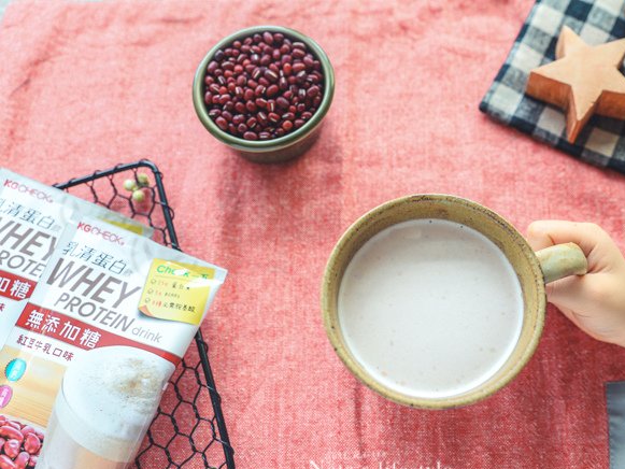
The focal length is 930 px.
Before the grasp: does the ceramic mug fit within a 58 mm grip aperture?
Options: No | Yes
No
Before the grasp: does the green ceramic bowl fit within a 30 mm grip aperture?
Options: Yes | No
No
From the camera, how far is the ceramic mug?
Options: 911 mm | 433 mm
433 mm
